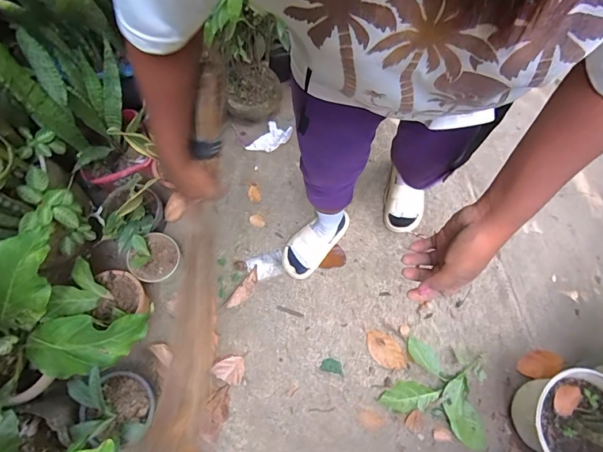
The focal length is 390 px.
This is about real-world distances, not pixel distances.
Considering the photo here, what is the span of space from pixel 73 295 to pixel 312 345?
59.0cm

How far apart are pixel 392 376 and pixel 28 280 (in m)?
0.857

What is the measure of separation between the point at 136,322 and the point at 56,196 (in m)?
0.315

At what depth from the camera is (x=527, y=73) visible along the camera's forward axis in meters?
0.255

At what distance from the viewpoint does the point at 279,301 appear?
1064 mm

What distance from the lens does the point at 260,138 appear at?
1.192 metres

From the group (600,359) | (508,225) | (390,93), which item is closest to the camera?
(390,93)

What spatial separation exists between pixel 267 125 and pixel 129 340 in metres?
0.724

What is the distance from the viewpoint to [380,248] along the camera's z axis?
1115 mm

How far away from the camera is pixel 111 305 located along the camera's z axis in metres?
0.906

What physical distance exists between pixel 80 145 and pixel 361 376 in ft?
2.923

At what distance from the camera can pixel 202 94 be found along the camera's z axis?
463 millimetres

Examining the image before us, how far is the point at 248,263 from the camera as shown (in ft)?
3.564

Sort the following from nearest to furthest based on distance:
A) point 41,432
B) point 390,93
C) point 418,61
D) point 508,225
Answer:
point 418,61
point 390,93
point 508,225
point 41,432

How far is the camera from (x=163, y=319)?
104.2 cm

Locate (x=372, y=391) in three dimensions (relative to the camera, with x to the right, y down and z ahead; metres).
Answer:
(0.184, 0.429, 1.001)

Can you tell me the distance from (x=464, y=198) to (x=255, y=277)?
668mm

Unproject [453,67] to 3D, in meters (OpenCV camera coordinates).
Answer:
(0.108, -0.113, 0.276)

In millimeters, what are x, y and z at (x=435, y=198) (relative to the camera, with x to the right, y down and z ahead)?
(402, -82, 1164)

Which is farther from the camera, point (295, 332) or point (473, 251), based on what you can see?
point (295, 332)

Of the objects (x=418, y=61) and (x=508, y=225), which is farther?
(x=508, y=225)

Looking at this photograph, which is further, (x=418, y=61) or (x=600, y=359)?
(x=600, y=359)

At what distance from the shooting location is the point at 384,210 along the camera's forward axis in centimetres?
115.0
